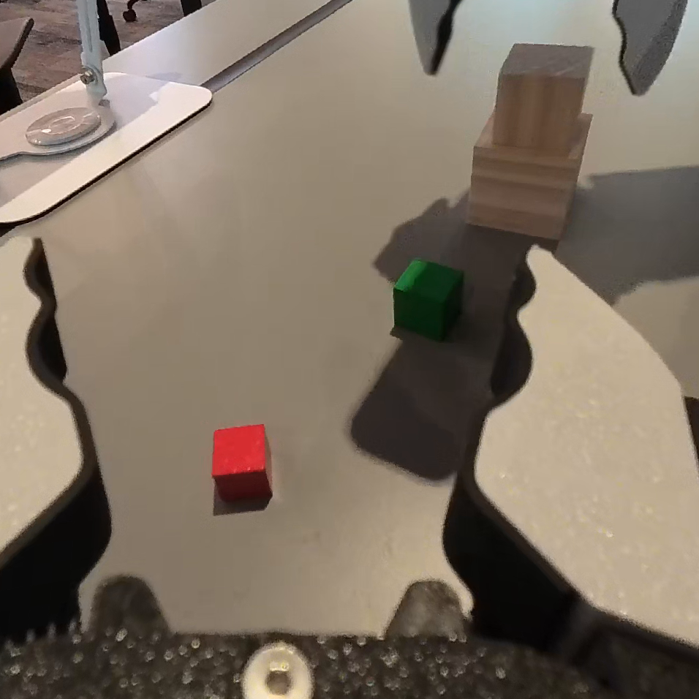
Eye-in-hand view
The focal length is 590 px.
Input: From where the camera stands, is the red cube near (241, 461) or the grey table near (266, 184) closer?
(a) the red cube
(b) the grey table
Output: (a)
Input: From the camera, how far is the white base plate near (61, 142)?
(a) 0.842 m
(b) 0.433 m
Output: (b)
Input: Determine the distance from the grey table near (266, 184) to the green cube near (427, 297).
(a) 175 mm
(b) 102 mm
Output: (a)
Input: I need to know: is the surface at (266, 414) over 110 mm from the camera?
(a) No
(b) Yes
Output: (b)
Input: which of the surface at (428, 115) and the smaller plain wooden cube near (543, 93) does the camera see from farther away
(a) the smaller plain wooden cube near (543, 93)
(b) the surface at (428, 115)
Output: (b)
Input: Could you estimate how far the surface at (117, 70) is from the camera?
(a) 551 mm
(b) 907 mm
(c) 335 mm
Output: (a)
